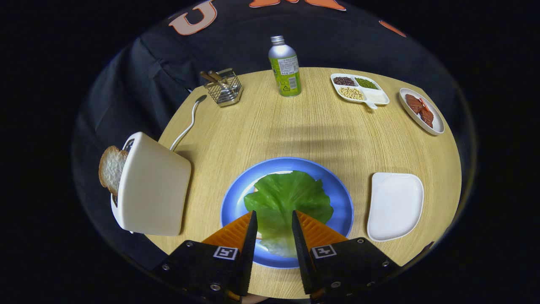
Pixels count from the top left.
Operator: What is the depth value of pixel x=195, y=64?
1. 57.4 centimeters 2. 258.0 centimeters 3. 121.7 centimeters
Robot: 1. 57.4 centimeters
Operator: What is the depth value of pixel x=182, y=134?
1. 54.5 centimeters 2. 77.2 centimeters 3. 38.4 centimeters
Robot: 3. 38.4 centimeters
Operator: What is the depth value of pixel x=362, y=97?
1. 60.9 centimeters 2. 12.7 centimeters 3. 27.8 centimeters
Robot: 3. 27.8 centimeters
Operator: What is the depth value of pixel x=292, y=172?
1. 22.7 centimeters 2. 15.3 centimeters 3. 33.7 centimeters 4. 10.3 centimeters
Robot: 1. 22.7 centimeters
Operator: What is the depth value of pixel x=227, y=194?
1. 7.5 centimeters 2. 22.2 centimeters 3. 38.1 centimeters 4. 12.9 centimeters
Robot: 2. 22.2 centimeters
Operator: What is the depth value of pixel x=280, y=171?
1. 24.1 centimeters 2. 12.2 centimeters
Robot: 1. 24.1 centimeters
